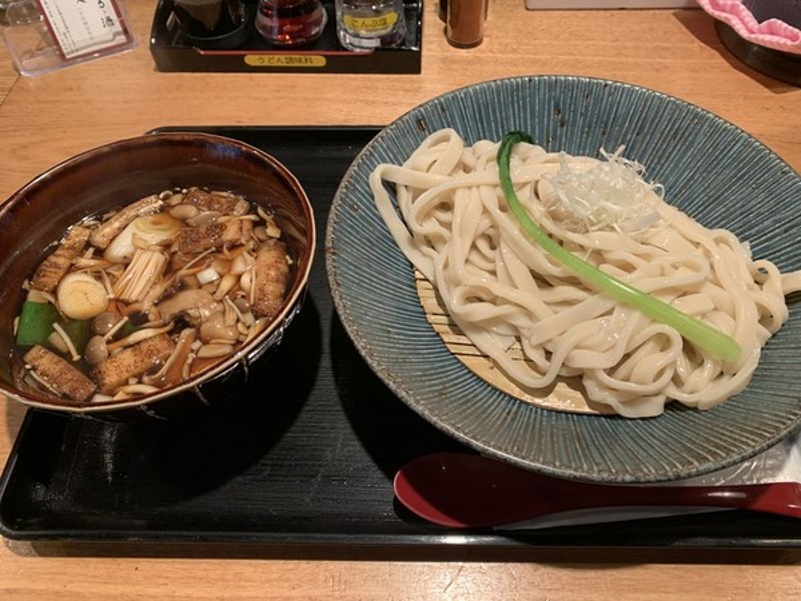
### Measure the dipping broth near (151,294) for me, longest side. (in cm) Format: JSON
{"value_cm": 15.0}

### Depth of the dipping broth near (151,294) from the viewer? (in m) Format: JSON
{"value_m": 0.459}

